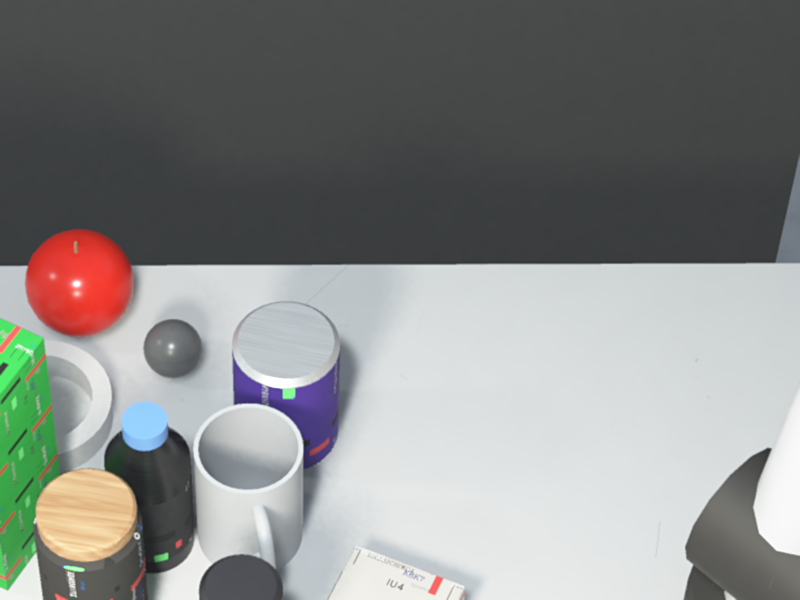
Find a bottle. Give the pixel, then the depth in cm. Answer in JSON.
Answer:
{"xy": [156, 483], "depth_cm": 179.2}

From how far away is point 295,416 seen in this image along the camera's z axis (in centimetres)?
186.8

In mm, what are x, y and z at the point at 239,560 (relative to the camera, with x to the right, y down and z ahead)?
(-101, 165, 1722)

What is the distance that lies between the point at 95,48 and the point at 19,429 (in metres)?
0.54

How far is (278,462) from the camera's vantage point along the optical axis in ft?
6.15

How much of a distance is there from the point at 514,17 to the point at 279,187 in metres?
0.28

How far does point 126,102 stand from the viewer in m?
2.27

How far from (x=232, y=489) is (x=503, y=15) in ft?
1.89

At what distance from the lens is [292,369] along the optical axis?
1845 millimetres

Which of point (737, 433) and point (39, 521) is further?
point (737, 433)

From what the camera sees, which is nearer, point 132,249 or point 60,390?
point 60,390

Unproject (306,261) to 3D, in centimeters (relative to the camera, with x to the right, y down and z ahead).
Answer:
(-8.4, -3.5, 244.5)

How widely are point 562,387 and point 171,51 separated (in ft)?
1.55

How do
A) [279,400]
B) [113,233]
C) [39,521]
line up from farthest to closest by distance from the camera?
1. [113,233]
2. [279,400]
3. [39,521]

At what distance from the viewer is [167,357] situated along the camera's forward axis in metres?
1.94

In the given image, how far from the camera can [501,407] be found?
6.452ft

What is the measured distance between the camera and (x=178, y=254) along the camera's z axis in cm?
243.1

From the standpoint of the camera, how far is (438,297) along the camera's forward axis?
6.649 ft

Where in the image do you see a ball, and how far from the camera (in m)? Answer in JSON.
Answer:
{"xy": [172, 348], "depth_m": 1.942}
